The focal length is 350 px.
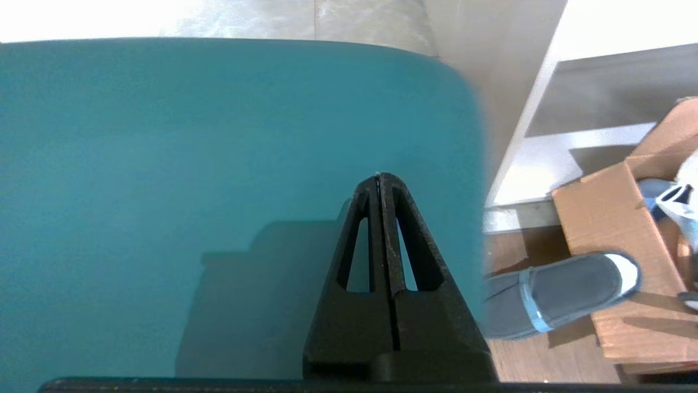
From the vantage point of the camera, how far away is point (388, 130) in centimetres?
19.9

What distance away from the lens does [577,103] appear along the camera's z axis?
0.777 metres

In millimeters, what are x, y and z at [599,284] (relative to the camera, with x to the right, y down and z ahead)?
(378, 129, 526)

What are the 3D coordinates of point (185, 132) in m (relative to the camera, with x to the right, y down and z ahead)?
(-0.096, -0.039, 0.202)

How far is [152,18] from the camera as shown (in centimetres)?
136.9

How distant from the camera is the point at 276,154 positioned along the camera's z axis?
194 millimetres

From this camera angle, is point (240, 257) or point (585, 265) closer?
point (240, 257)

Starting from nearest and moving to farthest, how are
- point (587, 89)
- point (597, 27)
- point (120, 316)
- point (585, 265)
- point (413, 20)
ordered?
1. point (120, 316)
2. point (597, 27)
3. point (585, 265)
4. point (587, 89)
5. point (413, 20)

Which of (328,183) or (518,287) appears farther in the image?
(518,287)

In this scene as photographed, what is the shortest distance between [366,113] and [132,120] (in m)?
0.140

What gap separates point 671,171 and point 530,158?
0.218 metres

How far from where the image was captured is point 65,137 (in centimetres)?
20.4

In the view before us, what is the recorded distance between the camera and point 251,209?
7.07 inches

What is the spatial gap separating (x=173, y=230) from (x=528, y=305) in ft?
1.930

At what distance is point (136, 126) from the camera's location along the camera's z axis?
205 millimetres

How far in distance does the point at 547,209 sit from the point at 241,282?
0.788m

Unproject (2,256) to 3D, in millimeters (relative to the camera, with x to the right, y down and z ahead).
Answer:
(-173, 28, 172)

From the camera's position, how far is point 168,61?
22.5 centimetres

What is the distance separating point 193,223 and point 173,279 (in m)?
0.029

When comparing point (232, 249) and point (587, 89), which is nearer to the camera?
point (232, 249)

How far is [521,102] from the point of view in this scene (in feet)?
1.672

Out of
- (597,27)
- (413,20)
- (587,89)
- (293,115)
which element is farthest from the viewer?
(413,20)

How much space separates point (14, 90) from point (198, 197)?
152 mm
